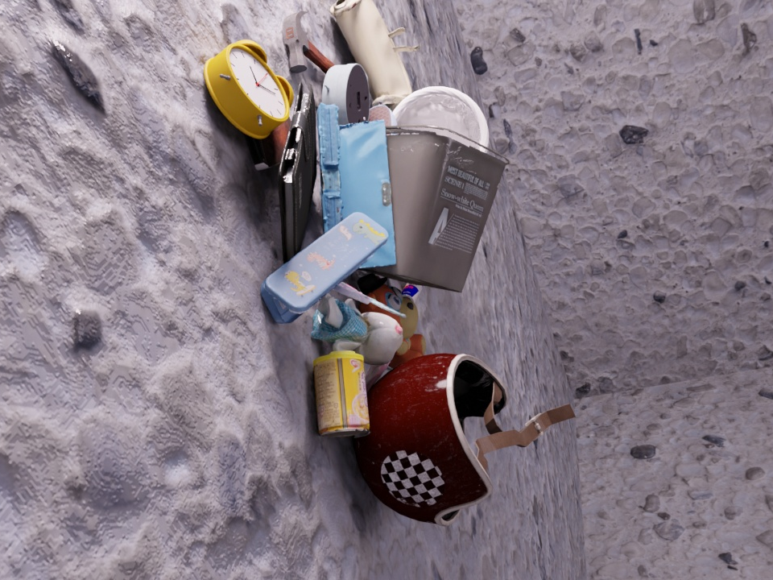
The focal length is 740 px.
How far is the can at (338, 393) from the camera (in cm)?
95.8
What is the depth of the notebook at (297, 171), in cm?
97.3
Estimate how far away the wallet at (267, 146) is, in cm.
99.5
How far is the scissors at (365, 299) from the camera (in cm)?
104.6
